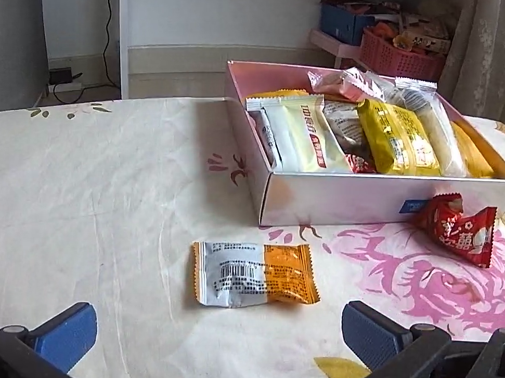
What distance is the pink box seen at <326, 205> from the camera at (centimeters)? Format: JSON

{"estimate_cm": 26.0}

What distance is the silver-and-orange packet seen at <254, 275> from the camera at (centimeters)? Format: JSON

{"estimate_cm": 22.3}

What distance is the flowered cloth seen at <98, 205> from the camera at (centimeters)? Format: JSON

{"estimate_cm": 27.0}

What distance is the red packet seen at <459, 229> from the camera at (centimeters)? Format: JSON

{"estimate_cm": 24.4}

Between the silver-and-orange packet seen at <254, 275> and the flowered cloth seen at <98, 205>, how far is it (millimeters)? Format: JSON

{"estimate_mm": 124}

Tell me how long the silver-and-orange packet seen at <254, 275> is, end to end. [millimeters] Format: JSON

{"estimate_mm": 74}

